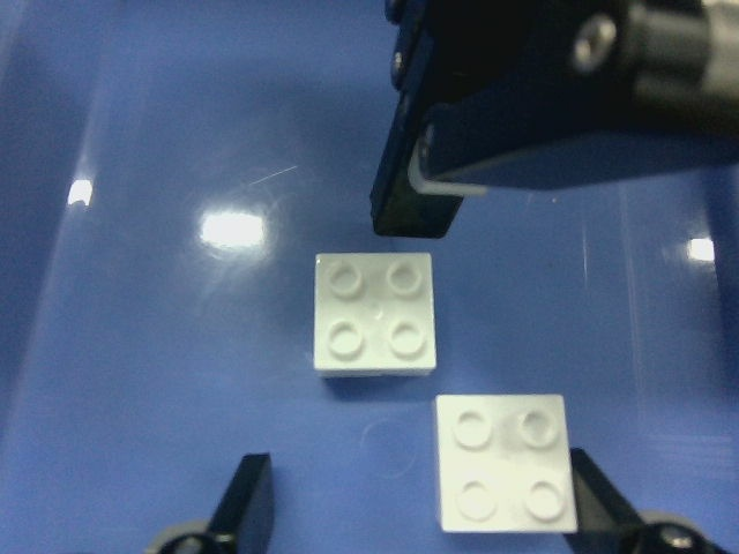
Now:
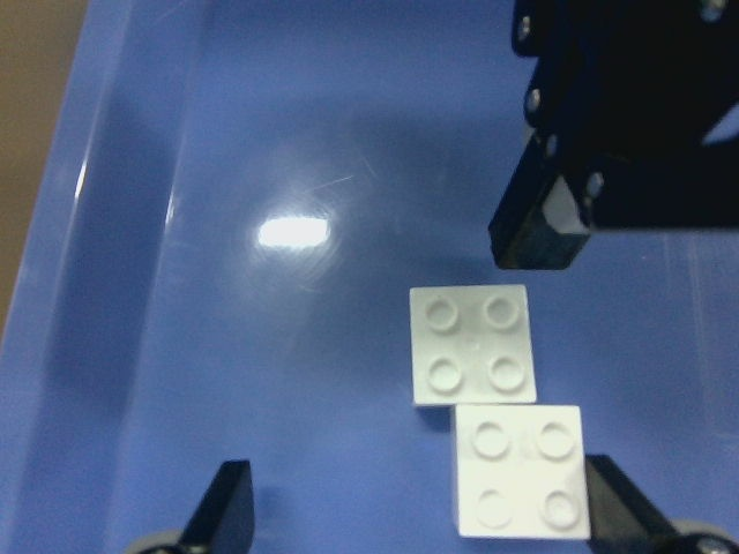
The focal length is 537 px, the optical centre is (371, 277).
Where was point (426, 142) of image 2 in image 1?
[347, 110]
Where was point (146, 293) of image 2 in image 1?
[49, 255]
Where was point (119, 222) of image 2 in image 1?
[20, 178]
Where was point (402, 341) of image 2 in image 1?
[312, 308]
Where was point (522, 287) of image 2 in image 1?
[427, 255]
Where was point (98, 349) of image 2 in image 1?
out of view
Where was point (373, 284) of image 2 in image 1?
[286, 251]
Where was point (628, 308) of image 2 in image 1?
[536, 281]
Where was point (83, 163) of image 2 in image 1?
out of view
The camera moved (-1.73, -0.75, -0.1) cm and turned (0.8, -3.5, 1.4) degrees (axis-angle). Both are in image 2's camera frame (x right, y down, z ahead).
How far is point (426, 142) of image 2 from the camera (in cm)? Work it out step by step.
Same point in image 1: (347, 110)
Lens distortion: small
With the camera's turn undone = (347, 110) rotated by (-0.8, 3.5, -1.4) degrees = (376, 119)
Parallax in x = 376 − 426 = -50 px
Pixels from centre = 376 − 371 = 5 px
Depth = (focal length × move right − pixels from centre × move ahead) / parallax = (537 × (-1.73) − 5 × (-0.1)) / (-50) = (-929.01 − (-0.5)) / (-50) = -928.51 / (-50) = 18.6 cm
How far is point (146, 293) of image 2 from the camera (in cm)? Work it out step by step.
Same point in image 1: (49, 255)
Lens distortion: small
With the camera's turn undone = (49, 255) rotated by (-0.8, 3.5, -1.4) degrees = (92, 270)
Parallax in x = 92 − 146 = -54 px
Pixels from centre = 92 − 371 = -279 px
Depth = (focal length × move right − pixels from centre × move ahead) / parallax = (537 × (-1.73) − (-279) × (-0.1)) / (-54) = (-929.01 − 27.9) / (-54) = -956.91 / (-54) = 17.7 cm
